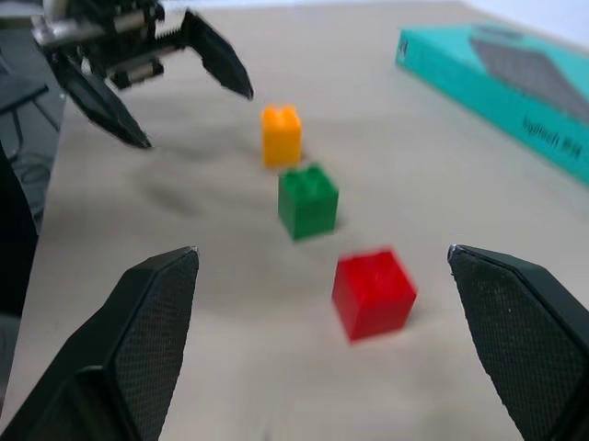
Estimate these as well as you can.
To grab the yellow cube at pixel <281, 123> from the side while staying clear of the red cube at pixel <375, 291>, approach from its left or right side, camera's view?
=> Left.
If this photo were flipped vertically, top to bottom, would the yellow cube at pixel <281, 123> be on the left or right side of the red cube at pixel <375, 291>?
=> Left.
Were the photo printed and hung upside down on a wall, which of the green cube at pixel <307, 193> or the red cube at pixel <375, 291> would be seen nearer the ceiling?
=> The red cube.
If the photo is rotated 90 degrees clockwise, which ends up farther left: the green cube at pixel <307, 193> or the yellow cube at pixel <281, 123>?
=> The green cube.
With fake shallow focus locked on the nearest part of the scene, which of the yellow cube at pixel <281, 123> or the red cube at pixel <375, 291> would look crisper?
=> The red cube.
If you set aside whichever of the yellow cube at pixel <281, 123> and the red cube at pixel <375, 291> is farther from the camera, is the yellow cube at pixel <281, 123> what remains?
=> No.
